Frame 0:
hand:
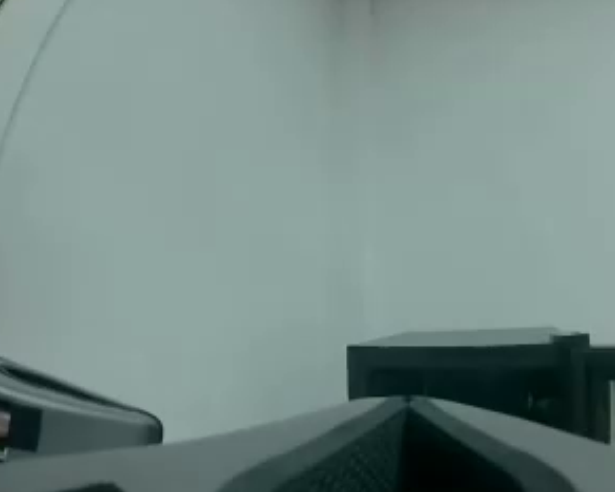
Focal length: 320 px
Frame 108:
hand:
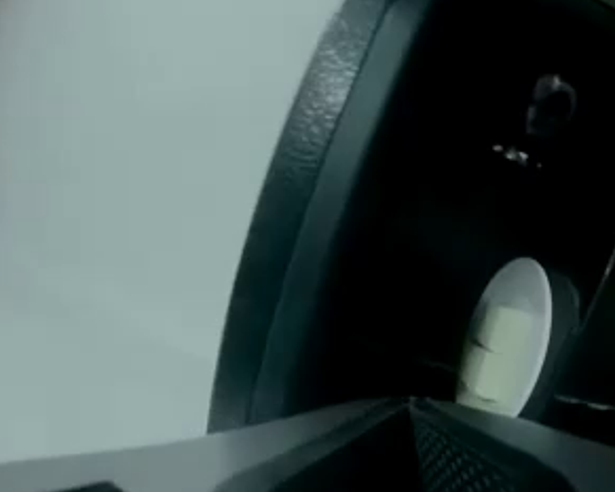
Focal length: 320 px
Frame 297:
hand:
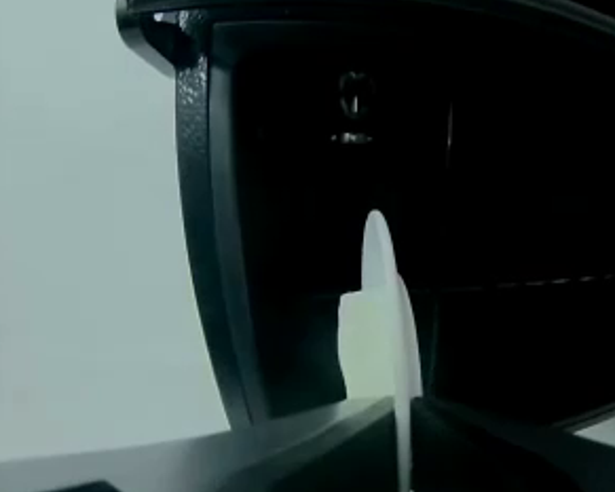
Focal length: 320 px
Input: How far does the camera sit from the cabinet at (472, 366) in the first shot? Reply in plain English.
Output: Approximately 0.393 meters.
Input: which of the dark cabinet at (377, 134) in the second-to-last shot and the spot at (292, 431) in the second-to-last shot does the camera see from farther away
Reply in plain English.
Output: The dark cabinet at (377, 134) in the second-to-last shot, I'd say.
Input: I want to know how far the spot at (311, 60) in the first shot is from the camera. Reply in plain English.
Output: Approximately 1.133 meters.
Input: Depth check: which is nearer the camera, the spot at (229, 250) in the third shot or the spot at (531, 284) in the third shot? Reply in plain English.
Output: The spot at (229, 250) in the third shot sits closer.
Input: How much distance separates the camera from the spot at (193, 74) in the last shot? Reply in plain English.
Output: That's 0.164 meters.
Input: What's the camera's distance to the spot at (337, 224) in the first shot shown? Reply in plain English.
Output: That's 1.087 meters.
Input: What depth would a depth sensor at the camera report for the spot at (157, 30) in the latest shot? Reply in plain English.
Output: The spot at (157, 30) in the latest shot sits about 0.146 meters away.
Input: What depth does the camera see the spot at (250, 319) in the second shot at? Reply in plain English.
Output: Around 0.122 meters.
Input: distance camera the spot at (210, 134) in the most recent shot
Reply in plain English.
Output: Depth: 0.173 meters.
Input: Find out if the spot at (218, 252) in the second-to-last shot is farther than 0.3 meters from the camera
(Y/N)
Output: Y.
